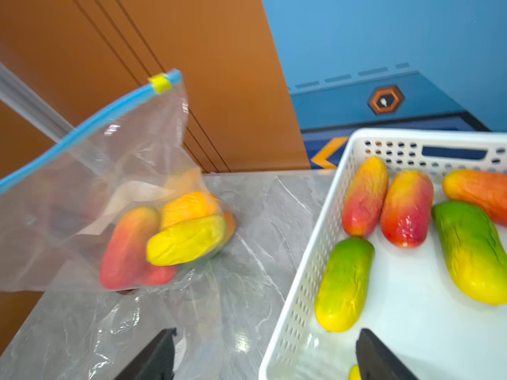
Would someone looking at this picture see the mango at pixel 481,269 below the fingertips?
No.
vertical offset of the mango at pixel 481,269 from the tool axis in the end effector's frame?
You'd move 0.075m down.
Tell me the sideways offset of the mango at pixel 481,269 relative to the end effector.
I'd say 0.220m right.
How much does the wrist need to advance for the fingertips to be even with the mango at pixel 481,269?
About 0.131m.
